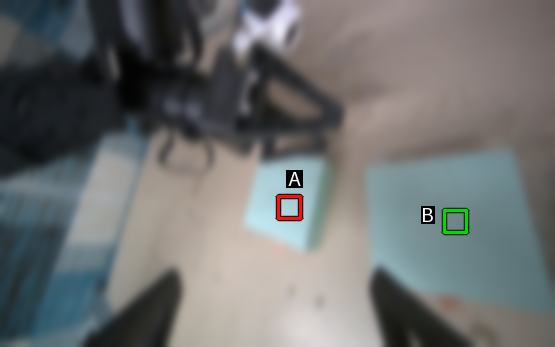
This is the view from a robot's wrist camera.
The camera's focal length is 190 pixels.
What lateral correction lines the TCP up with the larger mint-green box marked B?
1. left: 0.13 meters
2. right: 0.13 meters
2.
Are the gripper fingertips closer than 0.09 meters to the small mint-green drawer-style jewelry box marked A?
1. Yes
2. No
2.
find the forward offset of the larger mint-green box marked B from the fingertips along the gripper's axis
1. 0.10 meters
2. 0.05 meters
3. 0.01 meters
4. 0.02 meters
2.
